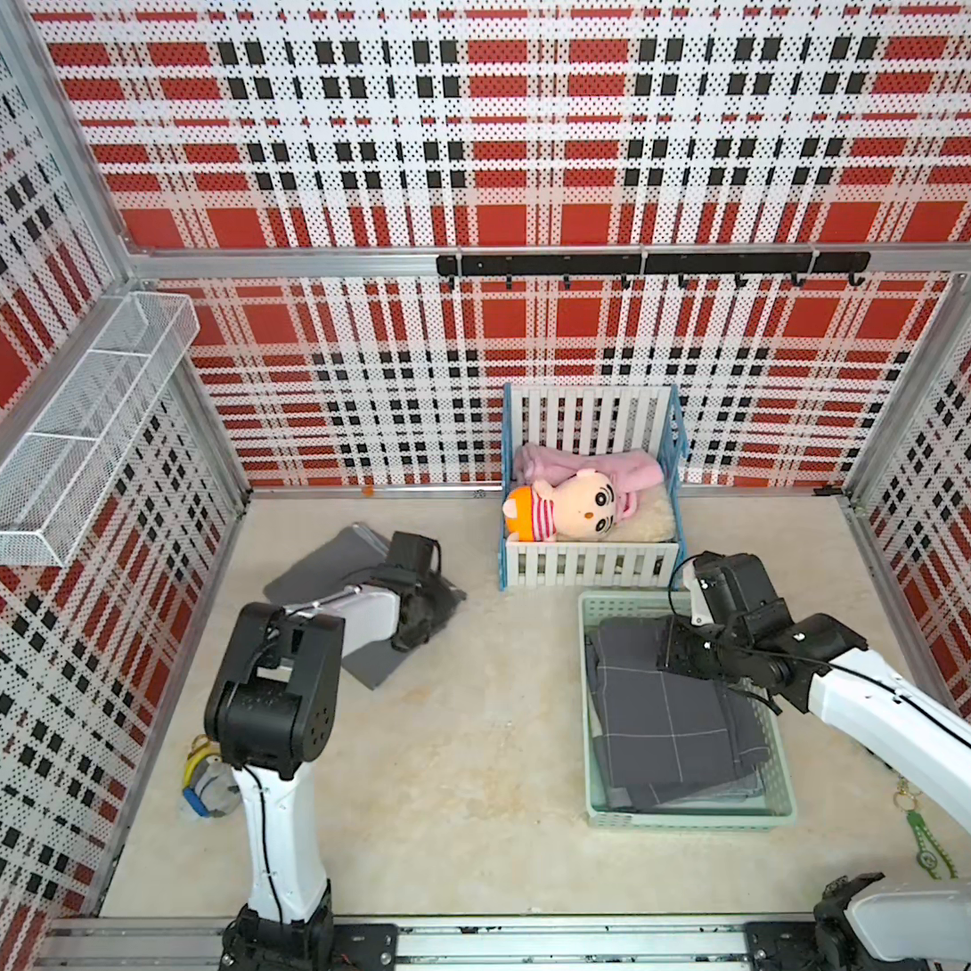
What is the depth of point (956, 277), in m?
0.94
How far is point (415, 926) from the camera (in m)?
0.78
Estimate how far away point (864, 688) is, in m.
0.53
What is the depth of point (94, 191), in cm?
82.6
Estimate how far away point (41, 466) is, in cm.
71.8
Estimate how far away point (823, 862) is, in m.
0.83
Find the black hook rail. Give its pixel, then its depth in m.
(624, 265), 0.901 m
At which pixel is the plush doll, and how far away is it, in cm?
(586, 504), 101.6 cm
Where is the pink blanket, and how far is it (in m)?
(533, 464), 1.077 m
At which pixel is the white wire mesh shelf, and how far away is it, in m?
(36, 507), 0.699 m
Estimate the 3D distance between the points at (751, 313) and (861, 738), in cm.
71.6
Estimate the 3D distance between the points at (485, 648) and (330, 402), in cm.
51.0
